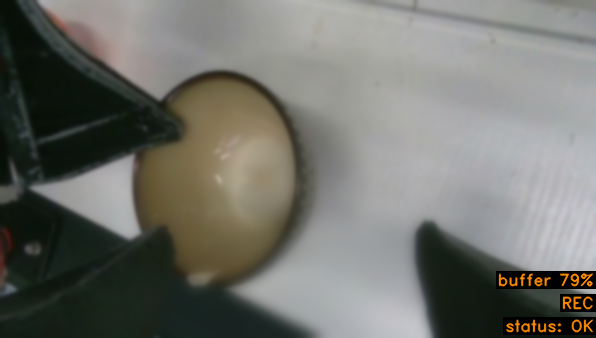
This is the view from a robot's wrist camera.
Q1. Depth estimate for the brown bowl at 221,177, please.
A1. 28.5 centimeters

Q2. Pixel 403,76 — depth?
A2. 26.7 centimeters

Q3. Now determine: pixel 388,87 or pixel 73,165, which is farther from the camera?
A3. Pixel 388,87

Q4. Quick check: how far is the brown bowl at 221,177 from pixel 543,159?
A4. 20.2 centimeters

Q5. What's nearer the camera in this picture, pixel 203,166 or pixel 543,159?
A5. Pixel 543,159

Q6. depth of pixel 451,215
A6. 25.0 centimeters

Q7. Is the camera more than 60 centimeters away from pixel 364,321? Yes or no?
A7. No

